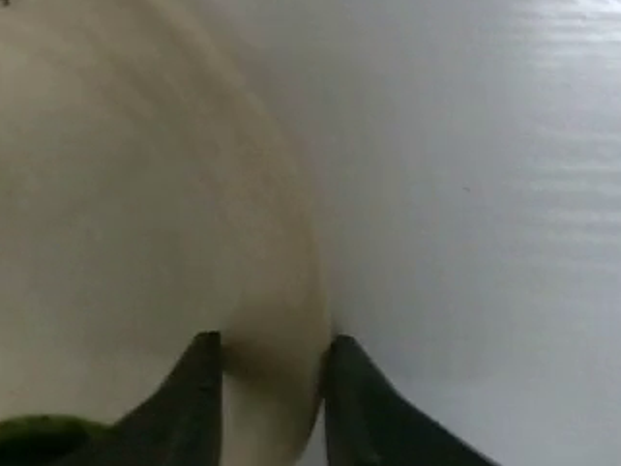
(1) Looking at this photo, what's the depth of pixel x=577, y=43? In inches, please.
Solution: 5.0 inches
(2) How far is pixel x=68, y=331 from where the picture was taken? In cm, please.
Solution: 14.9 centimetres
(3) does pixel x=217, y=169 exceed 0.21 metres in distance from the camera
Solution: no
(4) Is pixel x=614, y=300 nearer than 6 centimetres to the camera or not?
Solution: no
